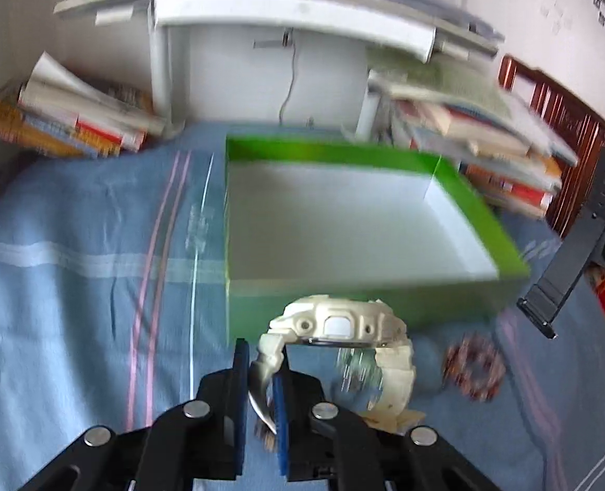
estimated depth of the point at (237, 456): 6.1 centimetres
the point at (371, 52) or the point at (317, 37) farther away: The point at (317, 37)
closer one (the point at (310, 370), the point at (177, 264)): The point at (310, 370)
nearest to cam (the point at (81, 342)|the point at (478, 229)): The point at (81, 342)
direct distance the point at (478, 229)–the point at (177, 264): 32.1 centimetres
3D dist the point at (310, 370) to the point at (371, 52): 40.6 centimetres
